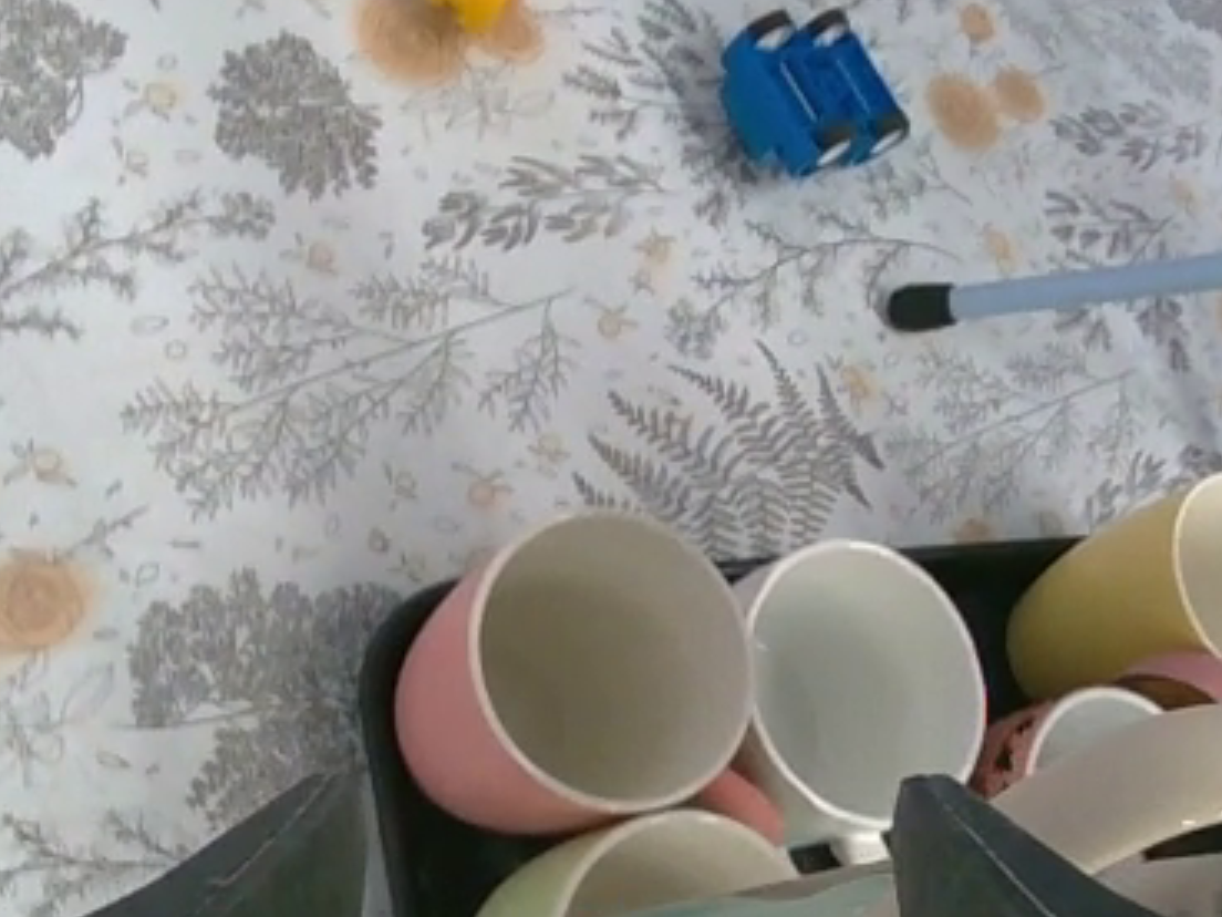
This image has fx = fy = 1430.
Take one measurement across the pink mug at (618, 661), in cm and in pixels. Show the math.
Physical size ≈ 10.0 cm
Edges: (395, 713), (745, 633)
Size in the image = √((745 − 395)² + (713 − 633)²) = 359 px
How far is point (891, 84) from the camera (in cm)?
63.1
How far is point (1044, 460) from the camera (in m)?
0.612
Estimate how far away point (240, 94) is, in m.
0.483
